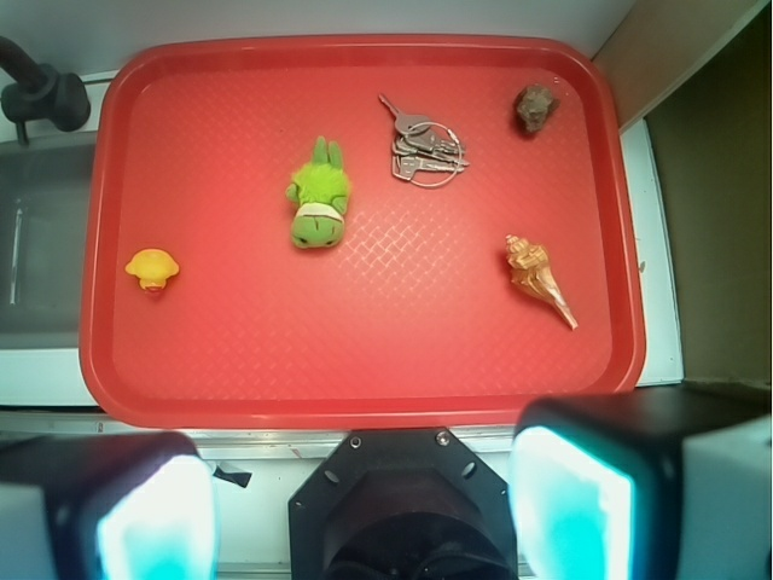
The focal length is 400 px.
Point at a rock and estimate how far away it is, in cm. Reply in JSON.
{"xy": [535, 108], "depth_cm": 29.6}
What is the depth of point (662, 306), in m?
0.310
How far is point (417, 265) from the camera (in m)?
0.304
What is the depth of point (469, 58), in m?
0.326
